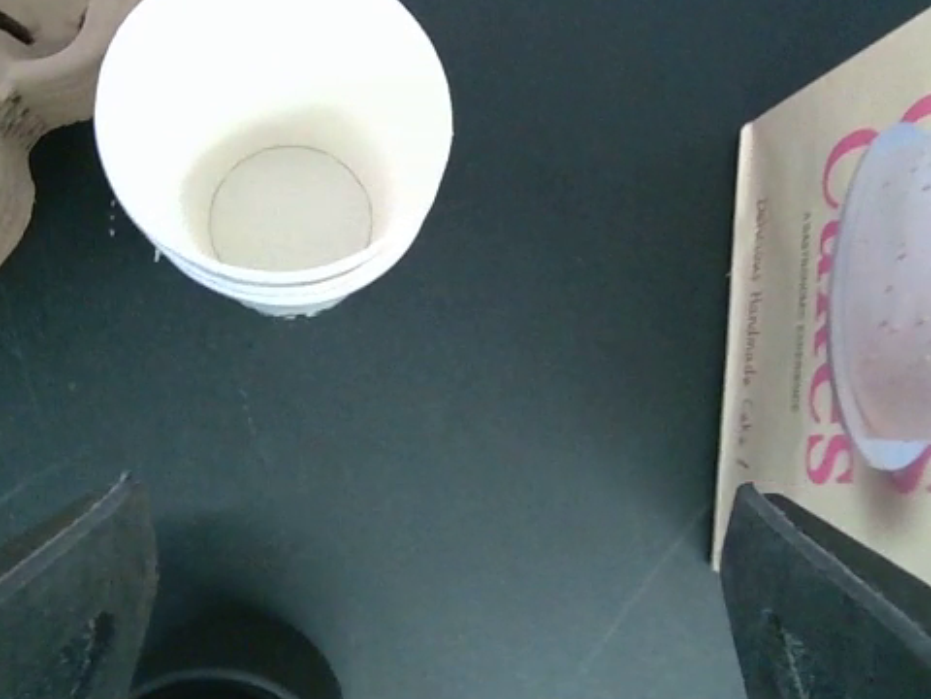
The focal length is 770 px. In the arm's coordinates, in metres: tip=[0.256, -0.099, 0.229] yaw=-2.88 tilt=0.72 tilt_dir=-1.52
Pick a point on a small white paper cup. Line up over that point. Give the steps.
Small white paper cup: at (272, 115)
Going straight down, the gripper lands at: (344, 486)
Error right in the picture ≈ -0.034 m
Error up in the picture ≈ 0.126 m
Picture right, in the arm's axes = (cos(yaw), sin(yaw)) = (cos(-2.88), sin(-2.88)) = (-0.966, -0.259)
Picture up, in the arm's axes = (-sin(yaw), cos(yaw)) = (0.259, -0.966)
Move = error right × picture right + error up × picture up = -0.034 × (-0.966, -0.259) + 0.126 × (0.259, -0.966) = (0.065, -0.113) m
New position = tip + move = (0.256, -0.099) + (0.065, -0.113) = (0.321, -0.212) m
Length of the move = √(0.065² + (-0.113)²) = 0.130 m
Lined up already (within 0.02 m)? 0.130 ≥ 0.02, so no
